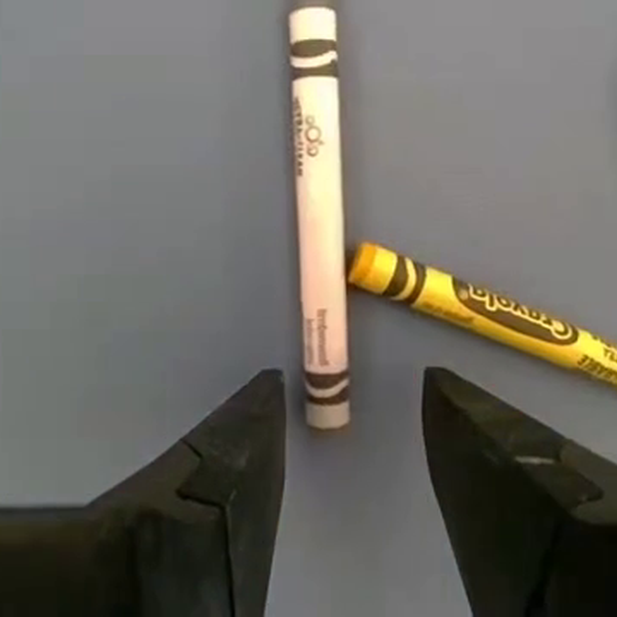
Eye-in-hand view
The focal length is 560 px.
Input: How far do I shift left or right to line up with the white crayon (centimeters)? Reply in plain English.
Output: Should be 0.8 centimetres left.
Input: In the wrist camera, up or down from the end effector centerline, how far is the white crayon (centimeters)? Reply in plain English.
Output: Go 3.7 centimetres up.
